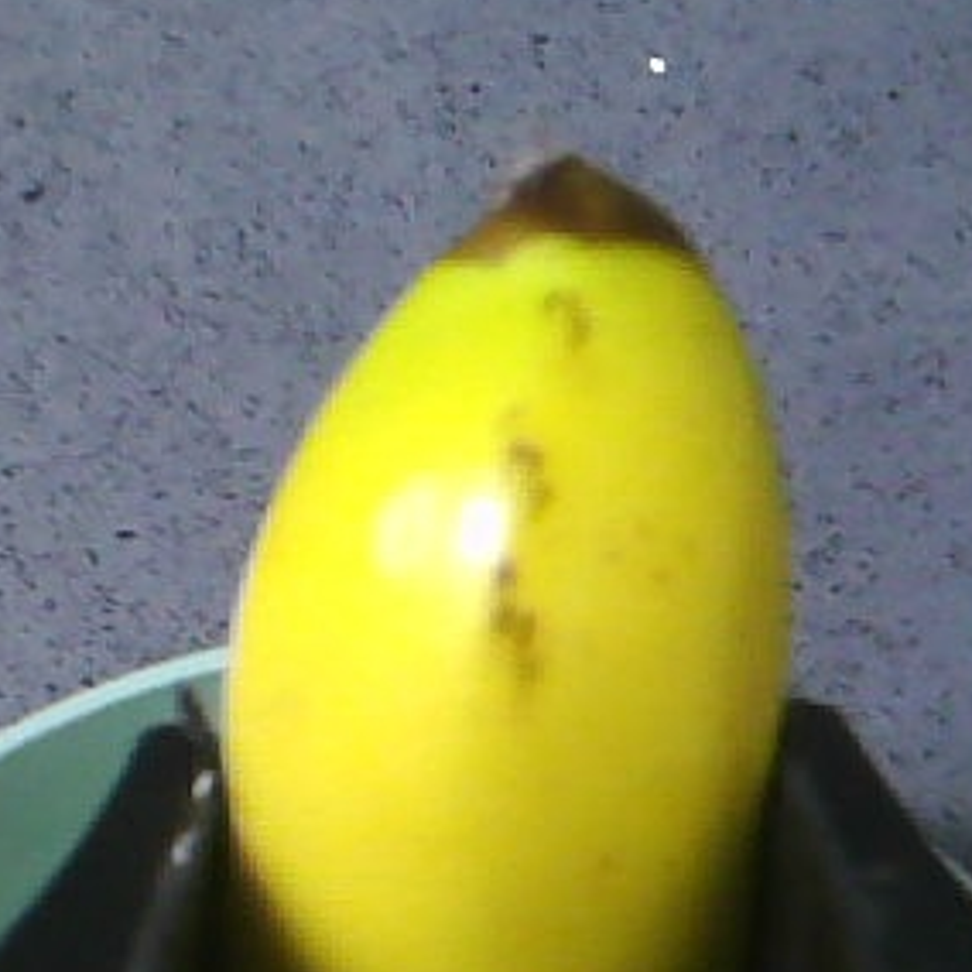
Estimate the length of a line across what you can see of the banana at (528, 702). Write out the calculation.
Physical span ≈ 3.1 cm
Opposite edges: (228, 689), (779, 713)
Apparent span = √((779 − 228)² + (713 − 689)²) = 552 px
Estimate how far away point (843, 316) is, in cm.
37.7
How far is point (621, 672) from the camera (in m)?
0.087
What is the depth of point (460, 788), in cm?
8.5
